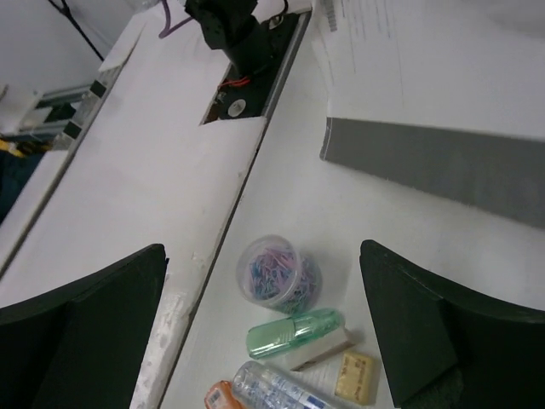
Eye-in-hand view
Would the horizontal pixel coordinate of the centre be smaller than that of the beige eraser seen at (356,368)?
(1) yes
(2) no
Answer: 1
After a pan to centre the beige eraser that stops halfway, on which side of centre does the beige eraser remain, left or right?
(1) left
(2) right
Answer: 2
